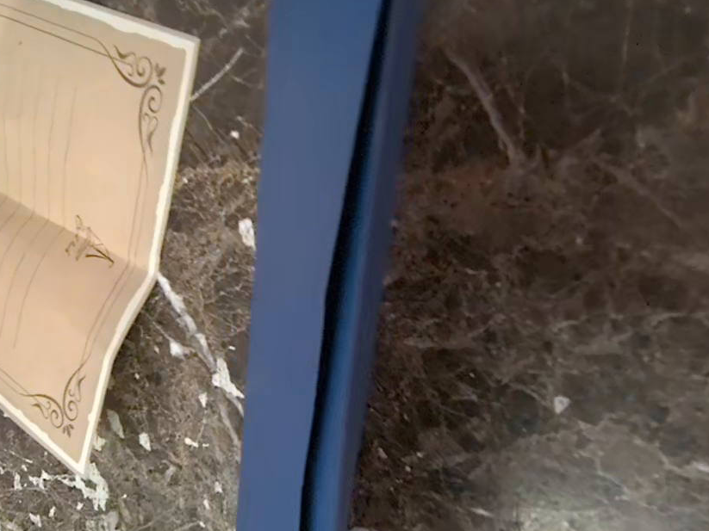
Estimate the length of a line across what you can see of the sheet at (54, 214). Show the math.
Physical span ≈ 18.4 cm
Opposite edges: (16, 421), (93, 5)
Span in the image = √((93 - 16)² + (421 - 5)²) = 423 px
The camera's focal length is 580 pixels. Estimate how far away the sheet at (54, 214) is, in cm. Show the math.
Depth = focal length × physical span / span in the image = 580 × 18.4 / 423 = 25.2 cm
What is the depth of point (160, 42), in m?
0.23
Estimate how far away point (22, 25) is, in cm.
26.7
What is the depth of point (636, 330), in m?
0.15
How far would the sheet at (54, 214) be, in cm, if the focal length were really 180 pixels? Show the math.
Depth = focal length × physical span / span in the image = 180 × 18.4 / 423 = 7.8 cm
